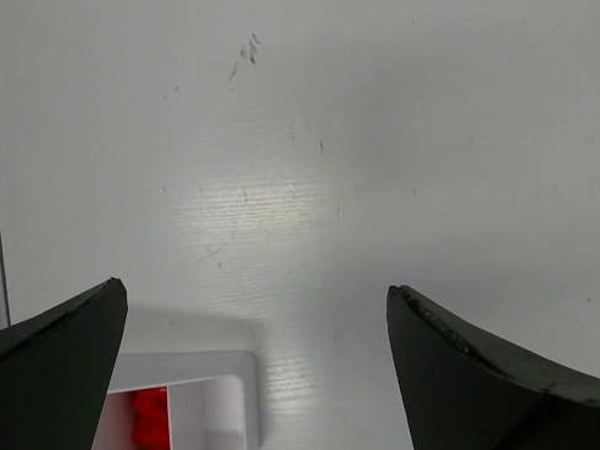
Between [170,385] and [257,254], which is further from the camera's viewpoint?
[257,254]

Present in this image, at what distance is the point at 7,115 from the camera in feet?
1.381

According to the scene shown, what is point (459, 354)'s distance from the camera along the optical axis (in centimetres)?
9.5

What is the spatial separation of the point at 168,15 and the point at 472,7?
0.259 metres

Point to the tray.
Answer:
(257,403)

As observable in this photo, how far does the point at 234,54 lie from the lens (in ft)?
1.354

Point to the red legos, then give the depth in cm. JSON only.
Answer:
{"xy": [148, 433], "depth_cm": 36.5}

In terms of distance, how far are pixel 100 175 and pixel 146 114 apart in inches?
2.68

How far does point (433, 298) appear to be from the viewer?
400 mm

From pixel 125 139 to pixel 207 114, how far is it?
0.255ft

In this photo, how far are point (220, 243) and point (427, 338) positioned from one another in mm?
311

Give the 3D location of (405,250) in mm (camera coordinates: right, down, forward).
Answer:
(87, 21, 402)

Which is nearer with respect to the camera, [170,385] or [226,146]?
[170,385]

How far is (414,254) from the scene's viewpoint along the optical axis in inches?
15.82

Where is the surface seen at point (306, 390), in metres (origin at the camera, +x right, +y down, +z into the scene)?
(0.005, 0.141, 0.403)

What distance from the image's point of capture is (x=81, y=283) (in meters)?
0.414

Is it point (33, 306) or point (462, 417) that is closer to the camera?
point (462, 417)

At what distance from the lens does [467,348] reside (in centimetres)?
9.5

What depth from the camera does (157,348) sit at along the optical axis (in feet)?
1.344
